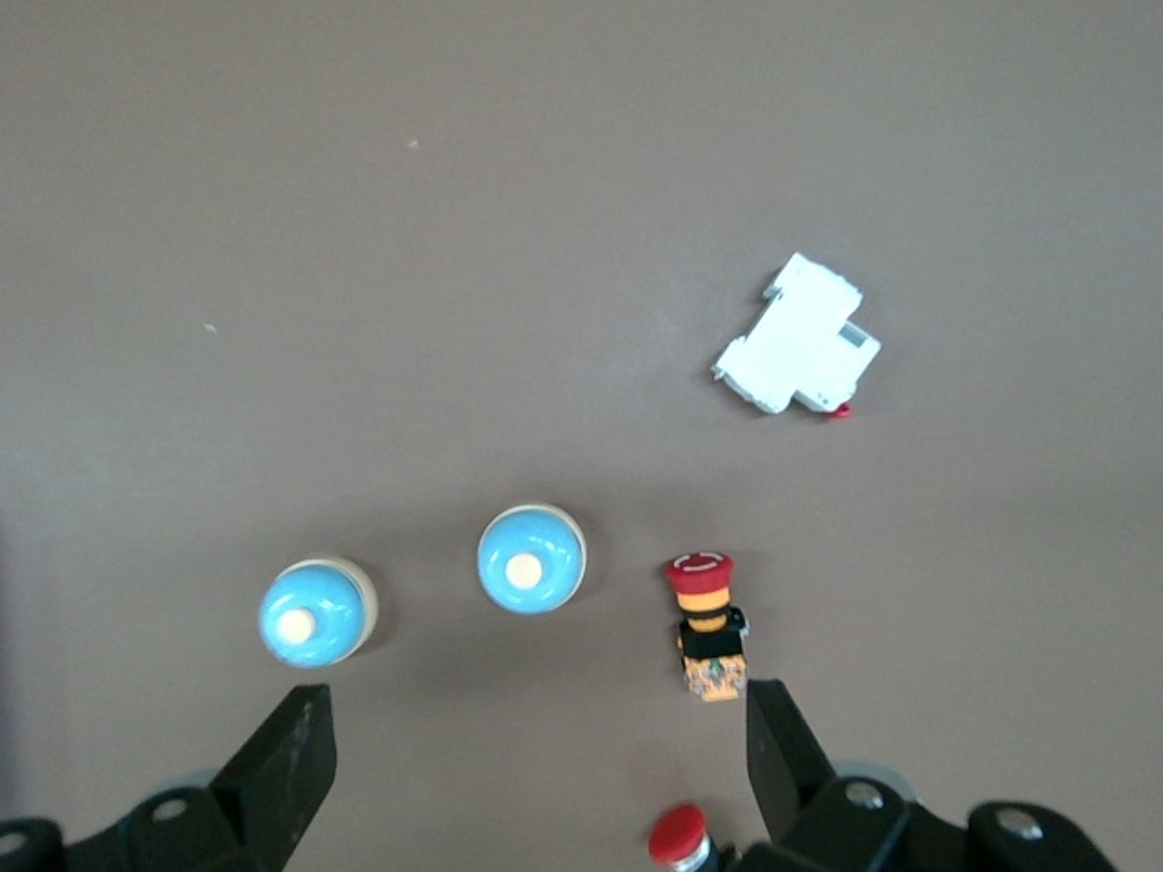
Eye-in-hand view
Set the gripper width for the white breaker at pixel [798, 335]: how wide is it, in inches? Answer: 2.5 in
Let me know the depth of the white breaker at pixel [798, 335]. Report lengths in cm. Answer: 37.5 cm
